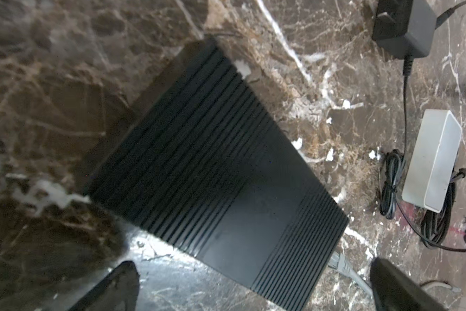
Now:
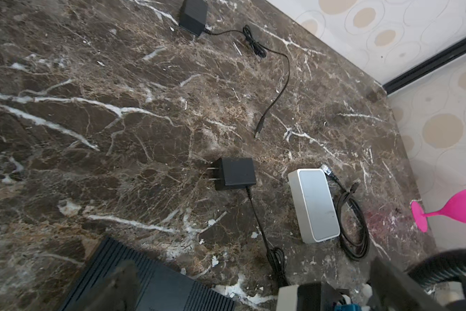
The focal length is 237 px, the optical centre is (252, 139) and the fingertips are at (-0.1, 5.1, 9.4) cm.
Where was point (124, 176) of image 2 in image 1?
out of view
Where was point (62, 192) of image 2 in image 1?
out of view
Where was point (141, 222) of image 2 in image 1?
[283, 35]
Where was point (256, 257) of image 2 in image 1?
[363, 182]
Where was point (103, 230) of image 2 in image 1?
[239, 4]
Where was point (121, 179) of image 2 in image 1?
out of view
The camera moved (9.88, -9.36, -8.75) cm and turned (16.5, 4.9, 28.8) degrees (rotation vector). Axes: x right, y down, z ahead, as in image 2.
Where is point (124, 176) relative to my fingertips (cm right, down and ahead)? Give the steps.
Match in image 1: out of view, so can't triangulate
Estimated depth ≈ 24.2 cm
Right of the camera ≈ -13.1 cm
Down from the camera ≈ 3.6 cm
Offset = (right, down, depth) − fingertips = (-13.1, 3.6, 24.2) − (-0.1, 5.1, 9.4) = (-13.0, -1.5, 14.8) cm
Between the fingers? no
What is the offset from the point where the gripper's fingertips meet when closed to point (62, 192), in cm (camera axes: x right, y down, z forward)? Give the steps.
Match in image 1: out of view, so can't triangulate
Estimated depth ≈ 20.9 cm
Right of the camera ≈ -16.8 cm
Down from the camera ≈ 4.4 cm
Offset = (right, down, depth) − fingertips = (-16.8, 4.4, 20.9) − (-0.1, 5.1, 9.4) = (-16.7, -0.7, 11.5) cm
Between the fingers? no
